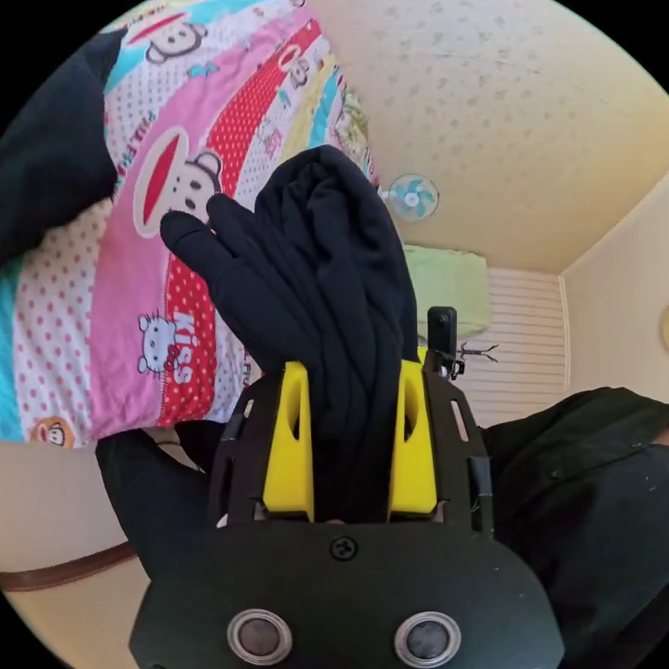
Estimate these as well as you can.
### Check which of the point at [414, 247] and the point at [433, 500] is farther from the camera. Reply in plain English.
the point at [414, 247]

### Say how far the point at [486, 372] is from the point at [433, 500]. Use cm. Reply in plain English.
approx 274 cm

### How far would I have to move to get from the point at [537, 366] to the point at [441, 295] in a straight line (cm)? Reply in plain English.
My estimate is 140 cm.

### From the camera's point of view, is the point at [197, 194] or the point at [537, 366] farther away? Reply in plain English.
The point at [537, 366] is the farther one.

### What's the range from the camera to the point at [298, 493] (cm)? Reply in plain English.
Somewhere near 6 cm.

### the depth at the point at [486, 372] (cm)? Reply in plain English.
About 221 cm.

